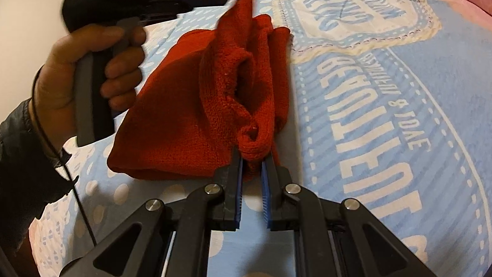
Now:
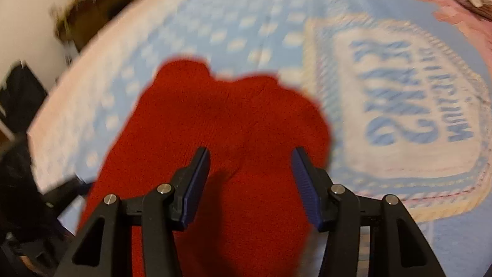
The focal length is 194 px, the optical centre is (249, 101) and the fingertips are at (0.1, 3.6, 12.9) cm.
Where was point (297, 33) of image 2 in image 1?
[267, 6]
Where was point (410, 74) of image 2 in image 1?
[347, 2]
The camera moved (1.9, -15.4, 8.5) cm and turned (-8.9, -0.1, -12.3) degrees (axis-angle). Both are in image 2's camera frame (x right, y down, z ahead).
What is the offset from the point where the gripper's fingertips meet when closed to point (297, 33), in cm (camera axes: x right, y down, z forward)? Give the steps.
Same point in image 1: (267, 6)
Lens distortion: too large to triangulate
Estimated depth ≈ 27.5 cm
Right of the camera ≈ 7.3 cm
Down from the camera ≈ -10.3 cm
Offset = (right, down, depth) − fingertips = (7.3, -10.3, 27.5) − (0.1, 3.6, 12.9) = (7.2, -13.9, 14.6) cm
Between the fingers? no
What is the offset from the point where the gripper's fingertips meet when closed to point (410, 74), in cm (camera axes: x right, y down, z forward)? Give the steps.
Same point in image 1: (347, 2)
Lens distortion: too large to triangulate
Estimated depth ≈ 18.2 cm
Right of the camera ≈ 20.6 cm
Down from the camera ≈ -3.4 cm
Offset = (right, down, depth) − fingertips = (20.6, -3.4, 18.2) − (0.1, 3.6, 12.9) = (20.5, -7.0, 5.3) cm
Between the fingers? no
